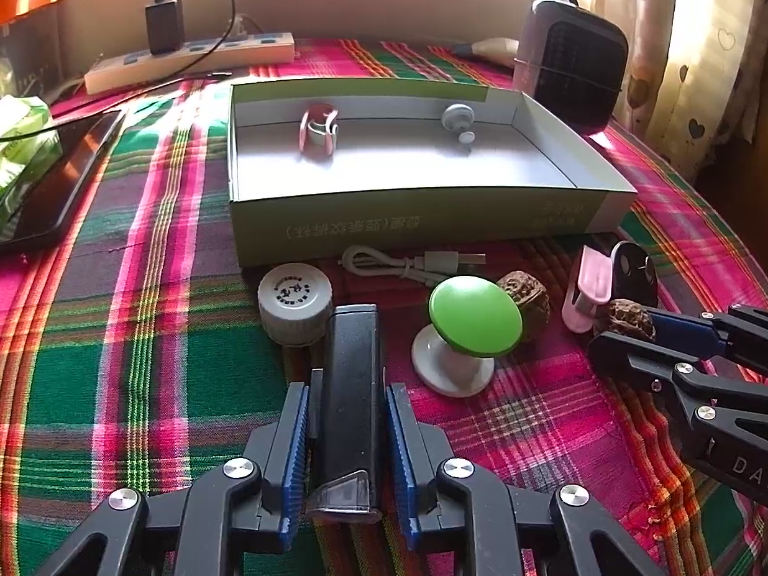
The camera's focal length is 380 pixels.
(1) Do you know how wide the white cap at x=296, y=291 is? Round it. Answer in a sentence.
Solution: The true width of the white cap at x=296, y=291 is 1 in.
